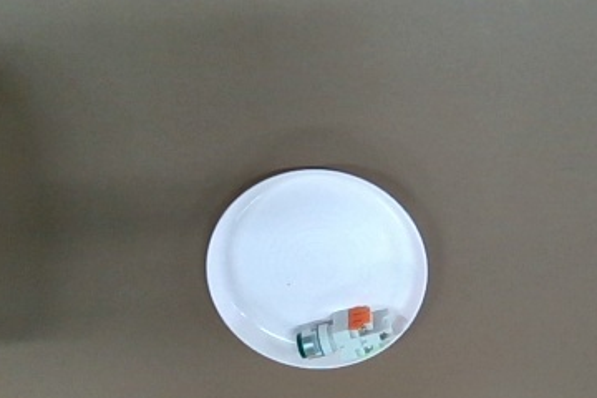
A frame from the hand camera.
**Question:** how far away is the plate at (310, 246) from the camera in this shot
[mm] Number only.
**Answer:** 543

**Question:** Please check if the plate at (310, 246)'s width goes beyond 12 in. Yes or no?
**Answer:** No.

